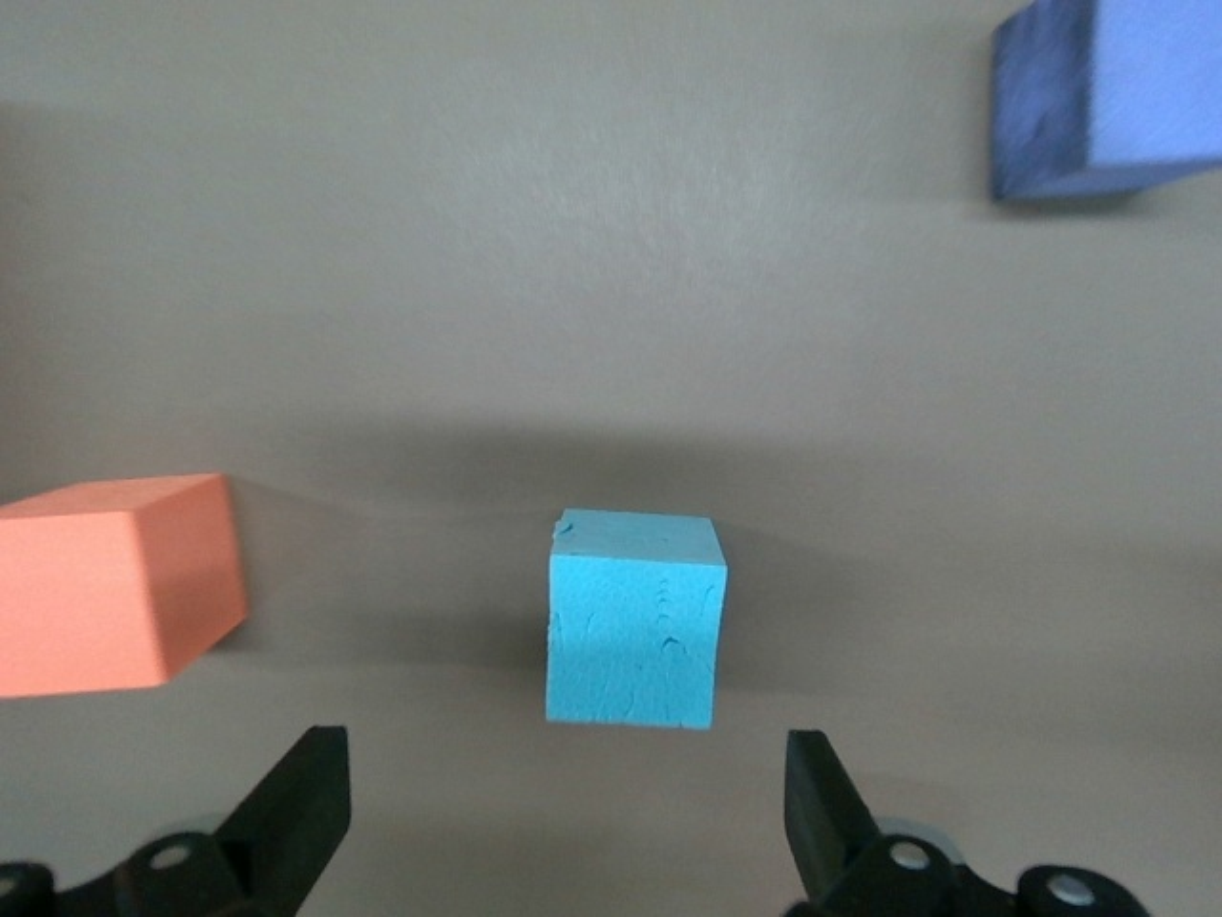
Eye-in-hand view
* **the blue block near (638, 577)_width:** 5.6 centimeters.
